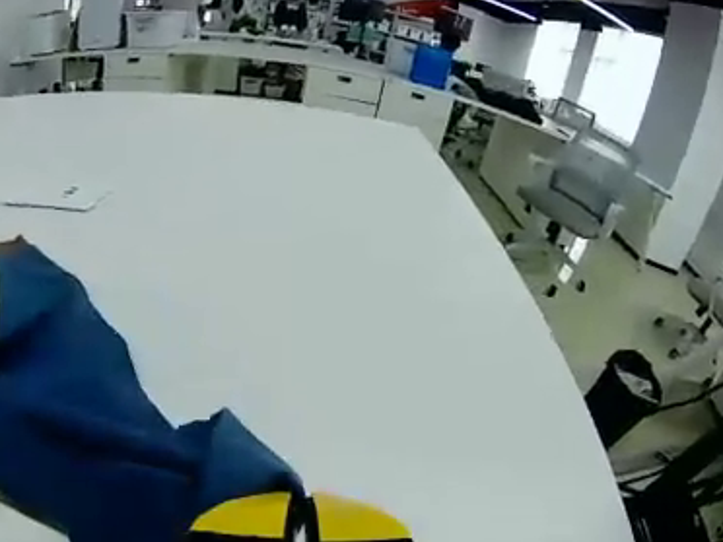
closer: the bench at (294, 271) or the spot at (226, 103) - the bench at (294, 271)
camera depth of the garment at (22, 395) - 14.8 centimeters
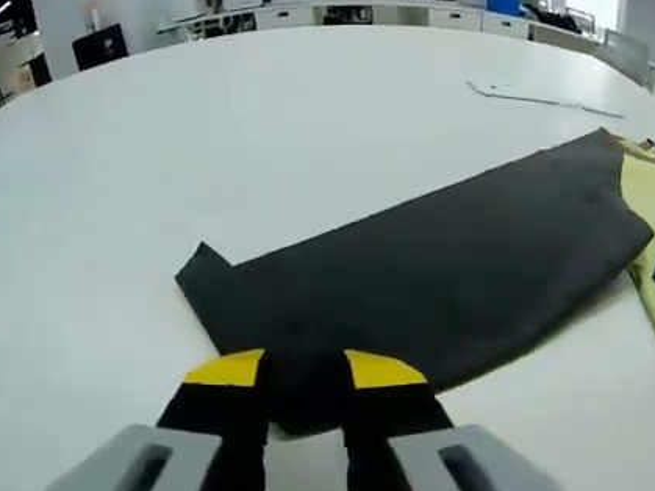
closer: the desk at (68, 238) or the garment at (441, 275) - the garment
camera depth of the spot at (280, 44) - 59.4 centimeters
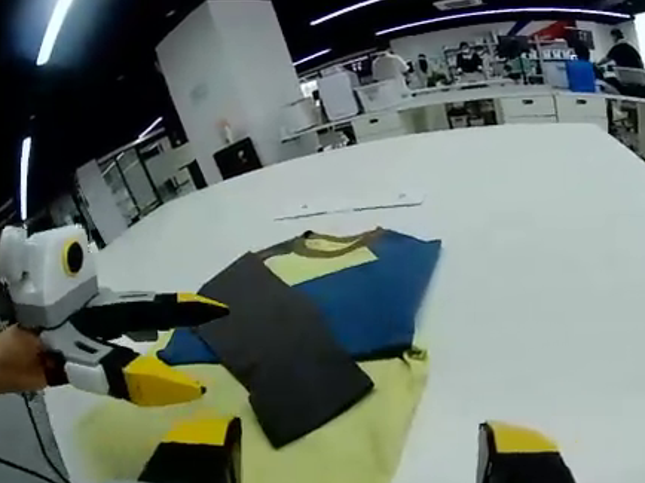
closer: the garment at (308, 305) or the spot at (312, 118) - the garment at (308, 305)
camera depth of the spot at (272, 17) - 292.3 centimeters
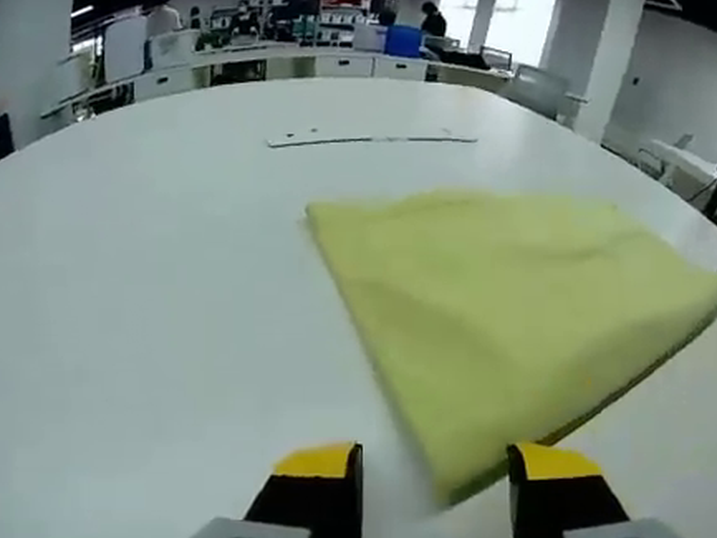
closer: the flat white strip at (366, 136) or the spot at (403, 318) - the spot at (403, 318)
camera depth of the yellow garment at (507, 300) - 19.2 centimeters
